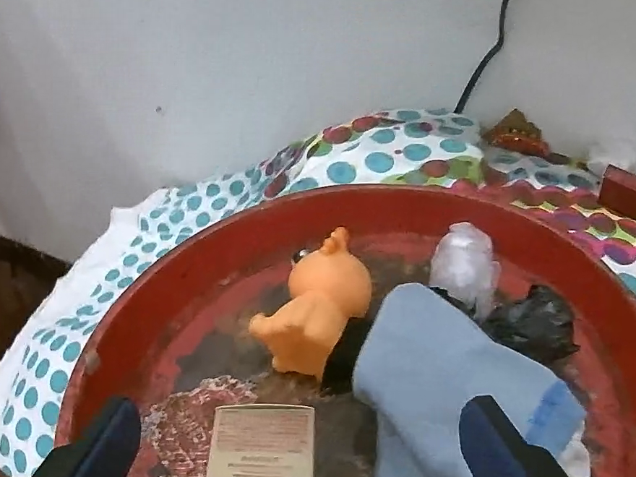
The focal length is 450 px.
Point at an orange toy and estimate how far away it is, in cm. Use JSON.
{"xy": [331, 285], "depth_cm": 23.4}
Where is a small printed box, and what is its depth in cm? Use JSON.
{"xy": [259, 475], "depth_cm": 16.2}
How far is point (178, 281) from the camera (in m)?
0.288
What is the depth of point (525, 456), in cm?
7.7
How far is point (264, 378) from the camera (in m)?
0.250
